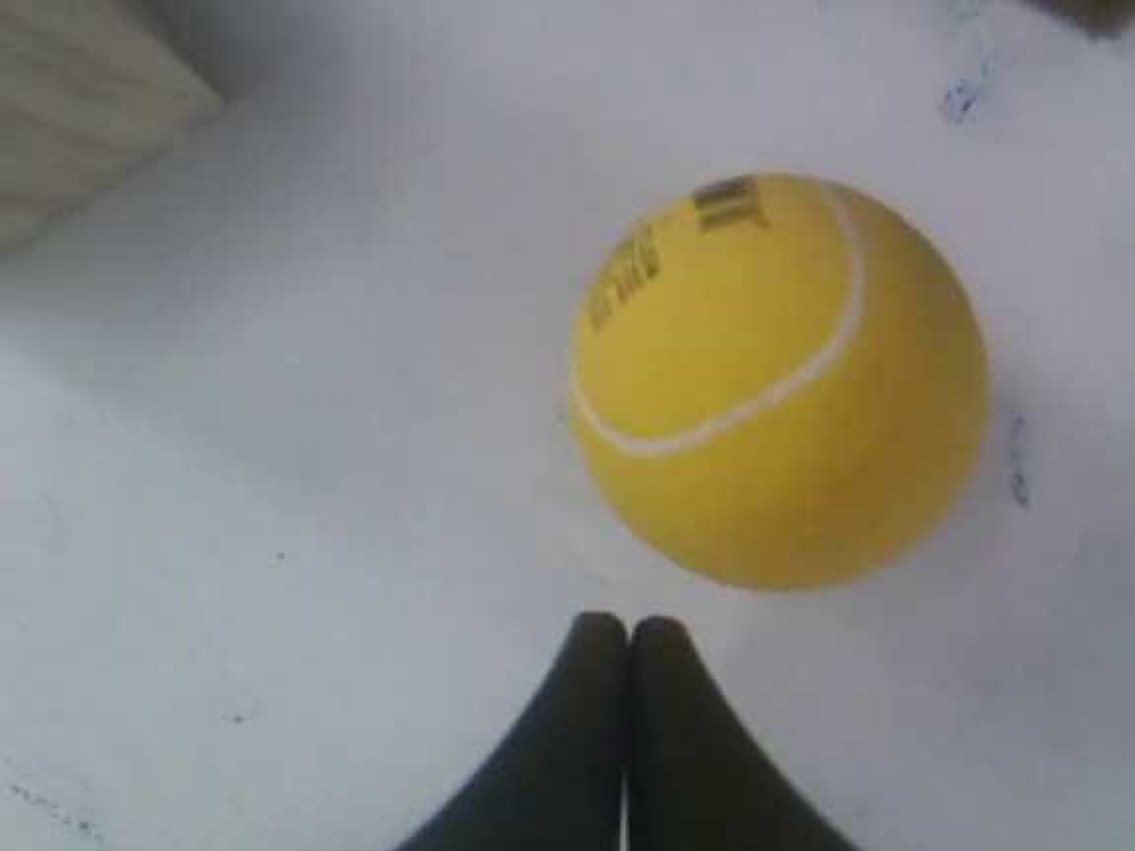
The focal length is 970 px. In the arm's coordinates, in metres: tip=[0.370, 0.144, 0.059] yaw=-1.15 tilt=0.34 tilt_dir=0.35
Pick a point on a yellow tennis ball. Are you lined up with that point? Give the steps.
Yellow tennis ball: pixel (778, 370)
Where the gripper would land: (614, 611)
Offset right in the picture ≈ 0.014 m
Offset up in the picture ≈ 0.040 m
Picture right, in the arm's axes = (cos(yaw), sin(yaw)) = (cos(-1.15), sin(-1.15)) = (0.408, -0.913)
Picture up, in the arm's axes = (-sin(yaw), cos(yaw)) = (0.913, 0.408)
Move = offset right * picture right + offset up * picture up = 0.014 * (0.408, -0.913) + 0.040 * (0.913, 0.408) = (0.042, 0.004) m
Goal = tip + move = (0.370, 0.144) + (0.042, 0.004) = (0.412, 0.148) m
Length of the move = sqrt(0.042^2 + 0.004^2) = 0.042 m
Lined up (within 0.02 m)? 0.042 >= 0.02, so no
